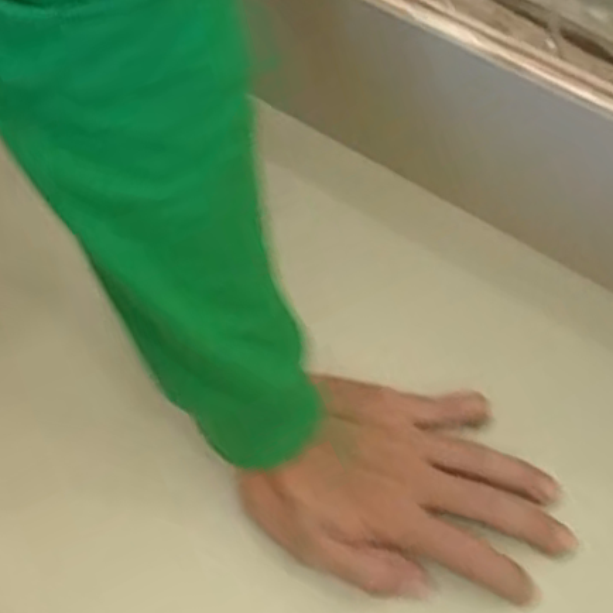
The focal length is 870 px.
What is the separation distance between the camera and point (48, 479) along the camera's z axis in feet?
1.72

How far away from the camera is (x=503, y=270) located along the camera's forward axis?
579mm

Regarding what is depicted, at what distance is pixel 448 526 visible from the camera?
0.49 meters

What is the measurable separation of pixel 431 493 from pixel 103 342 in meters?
0.22

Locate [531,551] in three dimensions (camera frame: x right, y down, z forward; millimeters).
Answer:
(125, 136, 507)

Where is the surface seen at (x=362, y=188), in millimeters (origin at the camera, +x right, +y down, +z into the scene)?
(39, -84, 614)

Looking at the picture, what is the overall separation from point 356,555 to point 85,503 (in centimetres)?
16.5

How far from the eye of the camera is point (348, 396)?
51.2 cm

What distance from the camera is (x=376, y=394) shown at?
520 mm

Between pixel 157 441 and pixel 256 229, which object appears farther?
pixel 157 441

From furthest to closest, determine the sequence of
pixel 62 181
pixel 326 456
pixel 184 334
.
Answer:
pixel 326 456, pixel 184 334, pixel 62 181

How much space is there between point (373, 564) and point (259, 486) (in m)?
0.07

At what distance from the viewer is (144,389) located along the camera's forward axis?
538mm

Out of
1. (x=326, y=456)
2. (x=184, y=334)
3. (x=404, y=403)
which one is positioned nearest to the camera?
(x=184, y=334)

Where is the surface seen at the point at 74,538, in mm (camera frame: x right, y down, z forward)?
(-136, 136, 514)

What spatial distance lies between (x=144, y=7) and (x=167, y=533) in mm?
319

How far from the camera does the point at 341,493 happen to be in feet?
1.56

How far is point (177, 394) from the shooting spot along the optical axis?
1.451 ft

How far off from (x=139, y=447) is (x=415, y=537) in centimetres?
17.0

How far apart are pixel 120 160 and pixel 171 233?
4.4 centimetres

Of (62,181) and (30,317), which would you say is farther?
(30,317)

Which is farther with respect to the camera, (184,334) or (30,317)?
(30,317)

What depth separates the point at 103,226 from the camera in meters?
0.36
